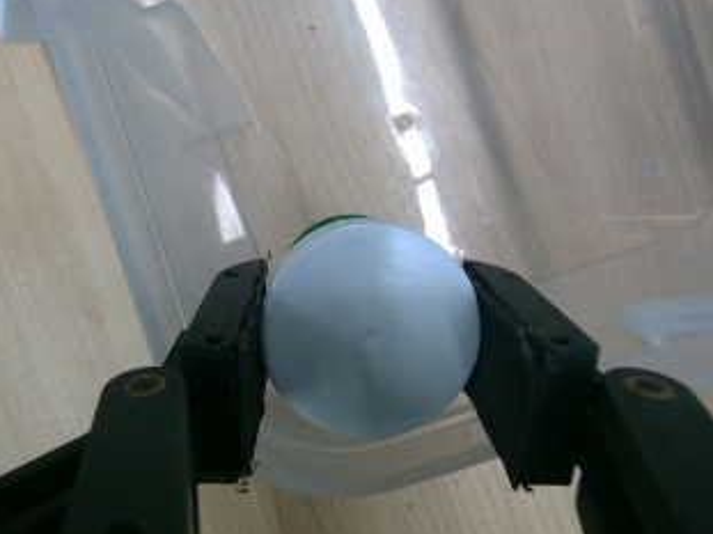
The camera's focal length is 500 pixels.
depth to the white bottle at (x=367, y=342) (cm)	8.7
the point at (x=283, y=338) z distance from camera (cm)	8.8
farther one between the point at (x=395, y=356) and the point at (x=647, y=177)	point at (x=647, y=177)
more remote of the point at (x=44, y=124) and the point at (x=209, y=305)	point at (x=44, y=124)
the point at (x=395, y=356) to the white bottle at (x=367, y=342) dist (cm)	0.5
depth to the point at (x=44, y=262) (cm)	18.5
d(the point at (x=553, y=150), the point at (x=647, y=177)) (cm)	3.6
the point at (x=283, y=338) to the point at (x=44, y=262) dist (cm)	14.6
